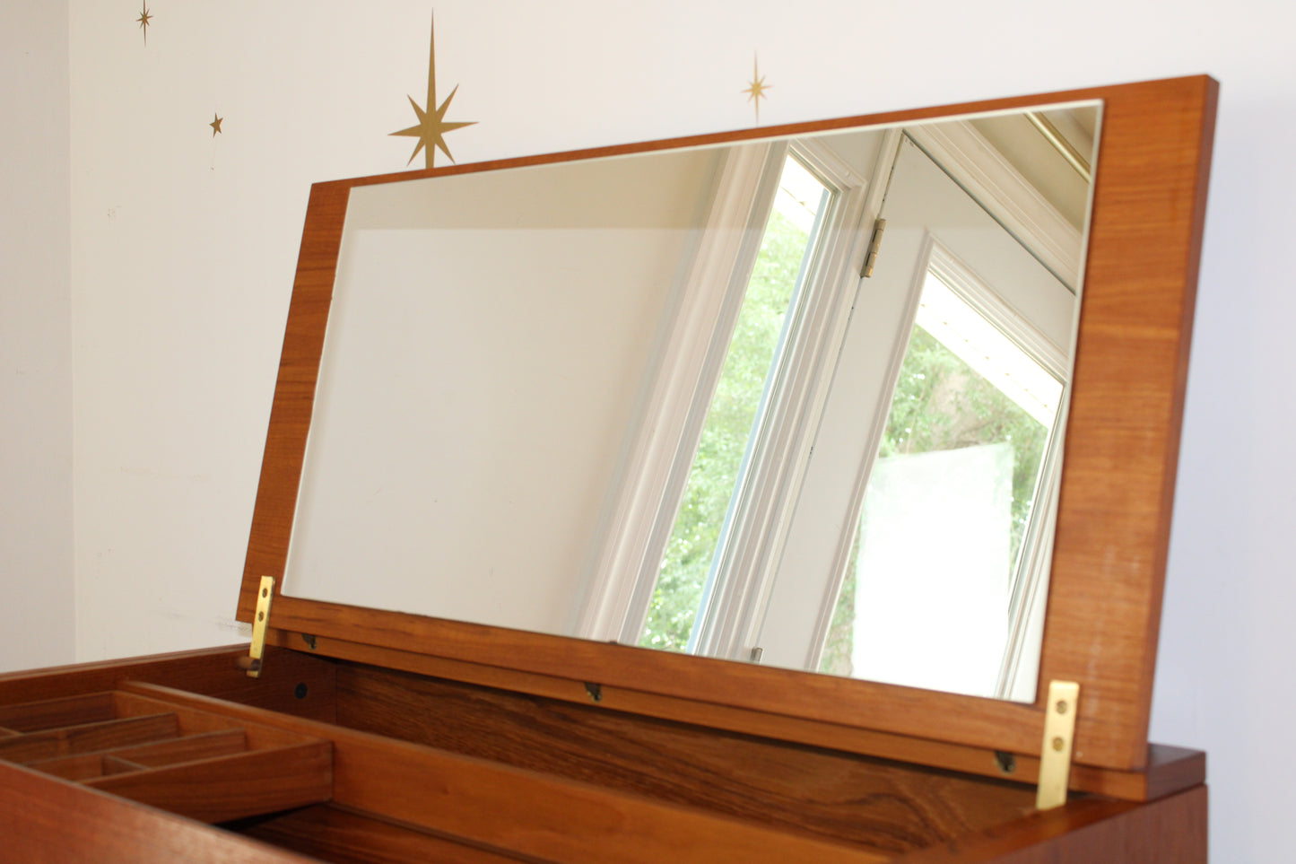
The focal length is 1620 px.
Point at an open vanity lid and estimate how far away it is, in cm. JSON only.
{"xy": [797, 700], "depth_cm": 113.5}
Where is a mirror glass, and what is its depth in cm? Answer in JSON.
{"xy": [717, 401], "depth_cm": 130.3}
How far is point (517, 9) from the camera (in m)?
1.613
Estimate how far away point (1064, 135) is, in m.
1.140
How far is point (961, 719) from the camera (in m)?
1.071
